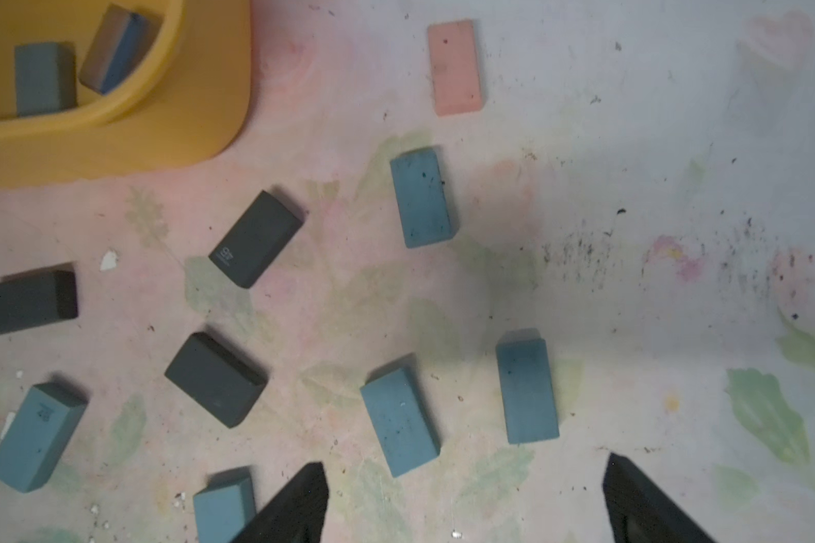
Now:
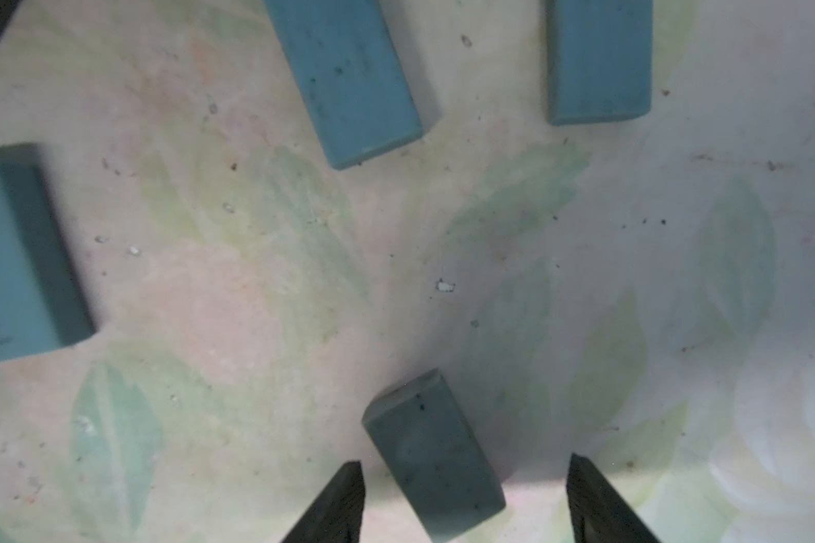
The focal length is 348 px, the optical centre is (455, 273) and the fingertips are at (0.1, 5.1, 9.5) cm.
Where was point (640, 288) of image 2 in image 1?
[578, 532]
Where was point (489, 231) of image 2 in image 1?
[480, 499]
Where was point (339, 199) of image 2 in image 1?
[396, 485]
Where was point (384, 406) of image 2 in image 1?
out of view
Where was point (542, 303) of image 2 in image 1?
out of view
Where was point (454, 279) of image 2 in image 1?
[461, 529]
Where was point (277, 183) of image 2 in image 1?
[365, 479]
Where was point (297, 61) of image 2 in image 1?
[378, 429]
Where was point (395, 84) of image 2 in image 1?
[425, 435]
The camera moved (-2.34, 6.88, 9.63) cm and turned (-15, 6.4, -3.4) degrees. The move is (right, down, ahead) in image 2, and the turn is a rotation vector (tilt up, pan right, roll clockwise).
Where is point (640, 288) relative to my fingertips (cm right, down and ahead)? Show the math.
Same point in image 1: (578, 532)
Lens distortion: small
With the camera's turn undone = (578, 532) rotated by (15, -6.4, 3.4) degrees = (512, 411)
Disparity in x = 512 − 640 = -128 px
Pixels from centre = 512 − 455 = 57 px
Depth = (focal length × move right − pixels from centre × move ahead) ÷ disparity = (348 × (-2.34) − 57 × 9.63) ÷ (-128) = (-814.32 − 548.91) ÷ (-128) = -1363.23 ÷ (-128) = 10.7 cm
Right of the camera = (x − centre x) × depth ÷ focal length = (640 − 455) × 10.7 ÷ 348 = 5.7 cm
Down from the camera = (y − centre y) × depth ÷ focal length = (288 − 273) × 10.7 ÷ 348 = 0.5 cm
From the fingertips = (right, down, depth) − fingertips = (5.7, 0.5, 10.7) − (0.1, 5.1, 9.5) = (5.6, -4.6, 1.2) cm
If I closed now, would that point be between the fingertips? no
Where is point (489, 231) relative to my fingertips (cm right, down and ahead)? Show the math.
Same point in image 1: (480, 499)
Lens distortion: small, but non-square pixels can throw off triangulation
Depth ≈ 10.1 cm
Right of the camera = (x − centre x) × depth ÷ focal length = (489 − 455) × 10.1 ÷ 348 = 1.0 cm
Down from the camera = (y − centre y) × depth ÷ focal length = (231 − 273) × 10.1 ÷ 348 = -1.2 cm
From the fingertips = (right, down, depth) − fingertips = (1.0, -1.2, 10.1) − (0.1, 5.1, 9.5) = (0.9, -6.3, 0.6) cm
If I closed now, would that point be between the fingertips? no
